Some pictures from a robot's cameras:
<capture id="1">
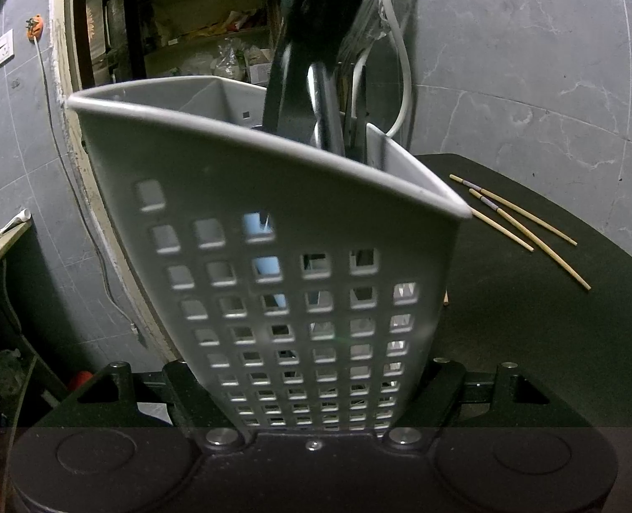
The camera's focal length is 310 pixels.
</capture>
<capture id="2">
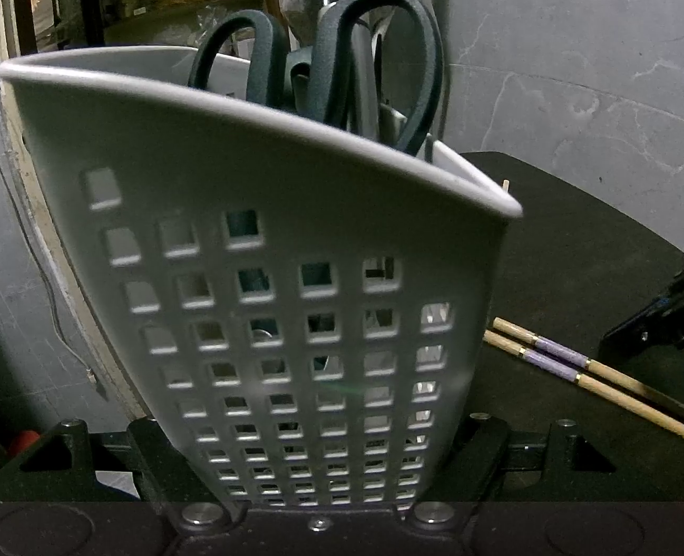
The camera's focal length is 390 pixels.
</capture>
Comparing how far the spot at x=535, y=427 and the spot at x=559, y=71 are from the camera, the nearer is the spot at x=535, y=427.
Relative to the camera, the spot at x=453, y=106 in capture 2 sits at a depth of 70.5 cm.
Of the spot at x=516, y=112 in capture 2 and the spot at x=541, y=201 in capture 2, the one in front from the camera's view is the spot at x=541, y=201 in capture 2.
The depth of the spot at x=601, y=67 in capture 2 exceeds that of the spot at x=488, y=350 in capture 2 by 13.7 cm.
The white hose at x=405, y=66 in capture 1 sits 59.8 cm from the camera.
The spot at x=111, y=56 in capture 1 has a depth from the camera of 100.4 cm.
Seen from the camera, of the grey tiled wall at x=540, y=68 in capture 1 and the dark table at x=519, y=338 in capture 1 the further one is the grey tiled wall.
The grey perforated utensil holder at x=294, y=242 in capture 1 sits 5.3 cm from the camera.
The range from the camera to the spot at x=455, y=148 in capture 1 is 60.0 cm.
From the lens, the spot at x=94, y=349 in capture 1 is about 85.7 cm away.
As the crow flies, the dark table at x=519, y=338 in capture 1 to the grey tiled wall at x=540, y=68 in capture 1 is 42.3 cm.
